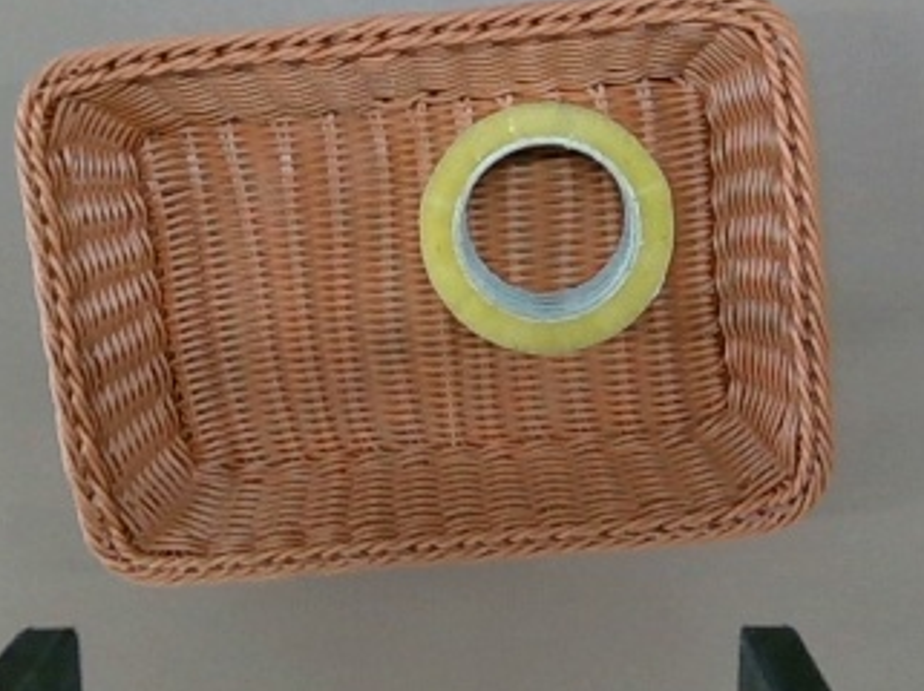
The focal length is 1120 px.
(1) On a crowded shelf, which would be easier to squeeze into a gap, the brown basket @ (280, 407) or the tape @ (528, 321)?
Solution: the tape
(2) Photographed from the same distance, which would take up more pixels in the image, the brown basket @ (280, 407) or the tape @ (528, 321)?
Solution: the brown basket
